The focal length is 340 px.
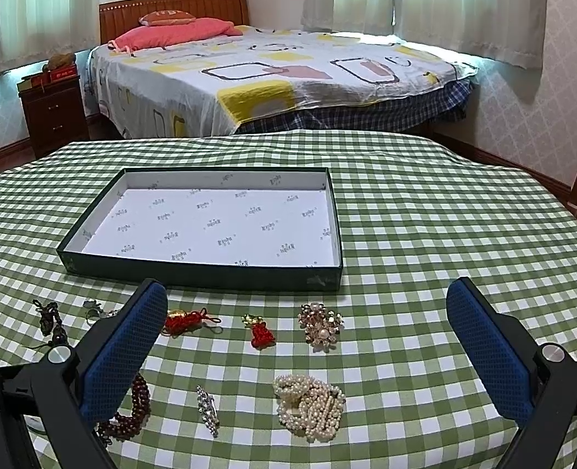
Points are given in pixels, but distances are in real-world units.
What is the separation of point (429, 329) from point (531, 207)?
34.0 cm

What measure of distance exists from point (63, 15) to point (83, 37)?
0.252m

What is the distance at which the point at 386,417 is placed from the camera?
23.4cm

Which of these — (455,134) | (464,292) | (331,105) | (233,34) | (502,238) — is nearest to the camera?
(464,292)

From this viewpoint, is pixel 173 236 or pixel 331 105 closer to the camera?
pixel 173 236

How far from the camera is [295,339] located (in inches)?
11.88

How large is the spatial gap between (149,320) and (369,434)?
206mm

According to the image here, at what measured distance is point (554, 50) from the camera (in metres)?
1.063

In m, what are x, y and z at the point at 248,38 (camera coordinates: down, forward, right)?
(-1.275, 1.947, -0.278)

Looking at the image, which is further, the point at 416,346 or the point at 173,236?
the point at 173,236

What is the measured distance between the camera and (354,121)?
1043 millimetres

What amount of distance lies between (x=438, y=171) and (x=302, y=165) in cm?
24.6

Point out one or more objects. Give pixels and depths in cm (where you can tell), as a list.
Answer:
- red knot charm [261,333]: 29.5 cm
- red tasselled charm [190,320]: 30.6 cm
- heaped pearl strand [311,406]
- slim rhinestone clip [209,410]: 24.0 cm
- floral brooch [321,325]: 29.8 cm

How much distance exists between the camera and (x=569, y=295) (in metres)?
0.305

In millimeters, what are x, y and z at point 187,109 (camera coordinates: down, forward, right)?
(-332, 844, -278)

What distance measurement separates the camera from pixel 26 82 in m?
1.545

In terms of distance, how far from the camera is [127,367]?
8.3cm

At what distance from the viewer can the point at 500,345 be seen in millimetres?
75
